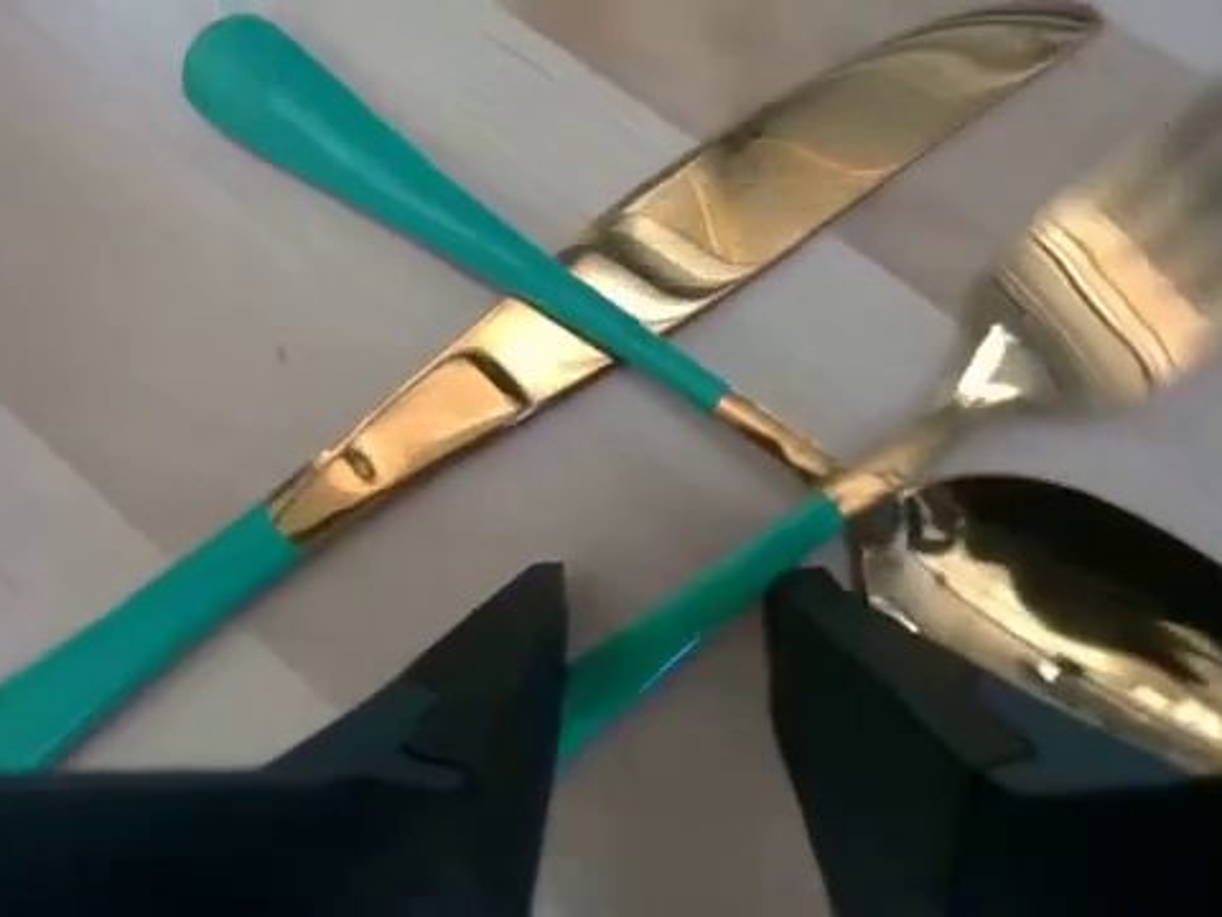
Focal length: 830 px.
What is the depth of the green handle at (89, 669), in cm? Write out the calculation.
Real size ≈ 1.0 cm
Edges: (70, 640), (116, 710)
Apparent size = √((116 - 70)² + (710 - 640)²) = 84 px
Distance = focal length × real size / apparent size = 830 × 1.0 / 84 = 9.9 cm
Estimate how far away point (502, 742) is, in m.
0.064
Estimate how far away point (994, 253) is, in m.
0.099
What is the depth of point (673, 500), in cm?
9.9
